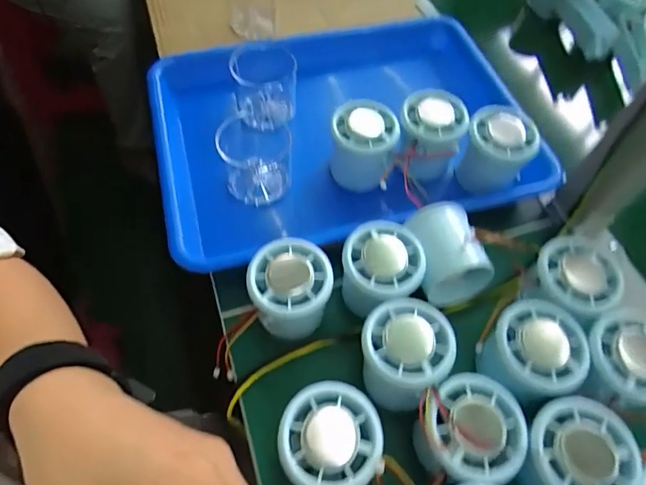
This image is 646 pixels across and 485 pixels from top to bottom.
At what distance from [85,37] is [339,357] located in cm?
105.0

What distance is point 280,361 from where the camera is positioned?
0.32m

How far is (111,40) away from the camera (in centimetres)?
100.8

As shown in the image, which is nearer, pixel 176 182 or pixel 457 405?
pixel 457 405

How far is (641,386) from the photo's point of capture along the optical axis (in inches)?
10.76

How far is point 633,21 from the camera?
50.6 cm

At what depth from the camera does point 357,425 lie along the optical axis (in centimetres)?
25.5

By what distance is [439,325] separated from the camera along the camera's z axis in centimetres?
28.5

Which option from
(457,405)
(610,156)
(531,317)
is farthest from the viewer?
(610,156)

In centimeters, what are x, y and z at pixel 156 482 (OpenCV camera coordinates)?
(-6.4, 9.2, 17.3)

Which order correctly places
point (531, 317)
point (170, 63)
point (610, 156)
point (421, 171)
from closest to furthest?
1. point (531, 317)
2. point (610, 156)
3. point (421, 171)
4. point (170, 63)

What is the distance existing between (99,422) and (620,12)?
62.6 centimetres

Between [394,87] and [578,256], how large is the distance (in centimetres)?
29.1

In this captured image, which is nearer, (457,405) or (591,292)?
(457,405)

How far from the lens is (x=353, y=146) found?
14.08 inches

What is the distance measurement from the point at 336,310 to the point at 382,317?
73mm

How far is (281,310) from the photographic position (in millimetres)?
291

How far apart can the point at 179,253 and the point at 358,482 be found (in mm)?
193

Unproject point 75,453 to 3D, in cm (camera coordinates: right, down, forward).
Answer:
(-9.9, 8.4, 18.1)

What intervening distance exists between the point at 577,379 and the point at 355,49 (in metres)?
0.38

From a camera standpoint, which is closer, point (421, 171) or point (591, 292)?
point (591, 292)

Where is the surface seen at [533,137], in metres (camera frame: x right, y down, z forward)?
(0.171, -0.085, 0.366)

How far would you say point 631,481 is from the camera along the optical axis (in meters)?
0.24
